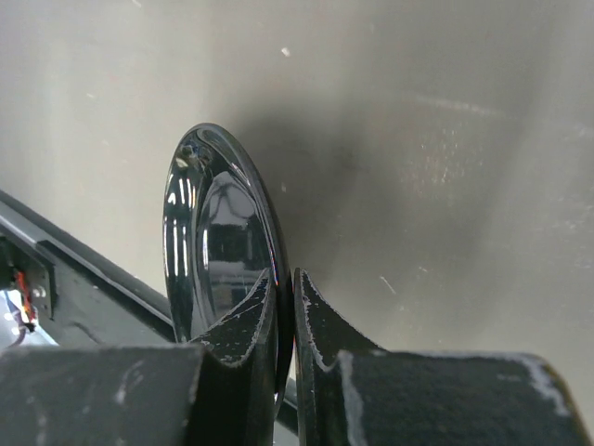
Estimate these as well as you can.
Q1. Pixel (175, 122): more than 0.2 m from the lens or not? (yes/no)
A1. yes

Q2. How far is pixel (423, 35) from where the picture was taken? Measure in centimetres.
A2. It's 14.8 cm away.

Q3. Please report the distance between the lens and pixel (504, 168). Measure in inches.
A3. That's 5.6 in.

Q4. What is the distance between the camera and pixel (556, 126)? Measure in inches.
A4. It's about 5.2 in away.

